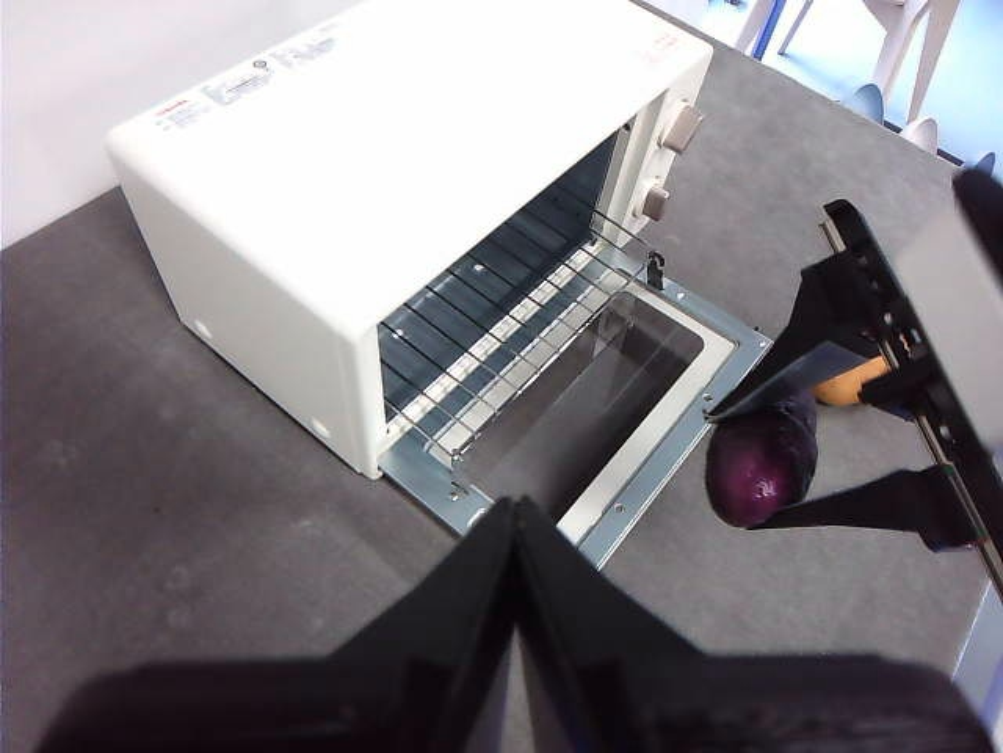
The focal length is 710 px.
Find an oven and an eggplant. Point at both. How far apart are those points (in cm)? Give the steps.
Oven: pixel (347, 141), depth ≈ 41.6 cm
Eggplant: pixel (764, 461), depth ≈ 30.6 cm
Offset across the image ≈ 26.8 cm
Depth offset = 41.6 - 30.6 = 11.0 cm
Straight-line distance = √(offset across the image² + depth offset²) = √(26.8² + 11.0²) = 29.0 cm
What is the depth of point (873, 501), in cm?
27.1
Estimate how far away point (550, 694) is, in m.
0.089
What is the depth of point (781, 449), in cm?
30.8
